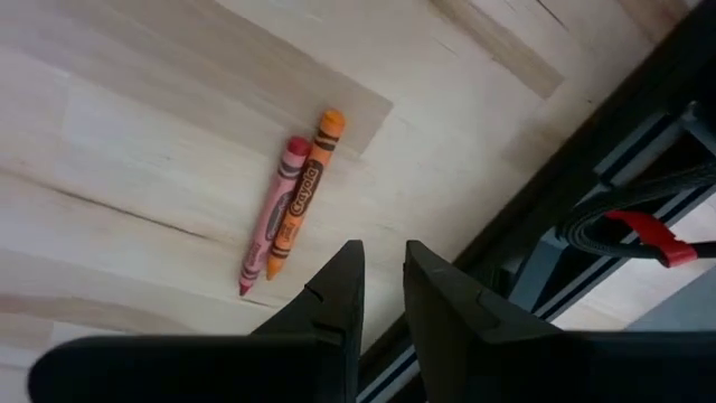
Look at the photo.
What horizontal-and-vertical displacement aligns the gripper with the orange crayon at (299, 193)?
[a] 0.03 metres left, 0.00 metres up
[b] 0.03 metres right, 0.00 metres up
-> [a] 0.03 metres left, 0.00 metres up
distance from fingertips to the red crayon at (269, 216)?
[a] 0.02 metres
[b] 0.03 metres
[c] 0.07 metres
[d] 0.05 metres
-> [c] 0.07 metres
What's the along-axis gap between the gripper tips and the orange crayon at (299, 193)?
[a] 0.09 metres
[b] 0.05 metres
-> [b] 0.05 metres
